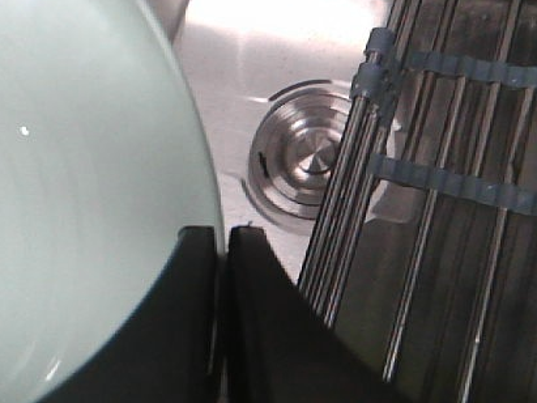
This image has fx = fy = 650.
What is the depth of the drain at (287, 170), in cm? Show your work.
Actual size ≈ 12.2 cm
Opposite edges: (271, 220), (316, 83)
Apparent size = √((316 − 271)² + (220 − 83)²) = 144 px
Depth = focal length × actual size ÷ apparent size = 650 × 12.2 ÷ 144 = 55.1 cm
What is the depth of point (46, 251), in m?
0.142
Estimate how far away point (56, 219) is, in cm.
14.2
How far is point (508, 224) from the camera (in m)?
0.331
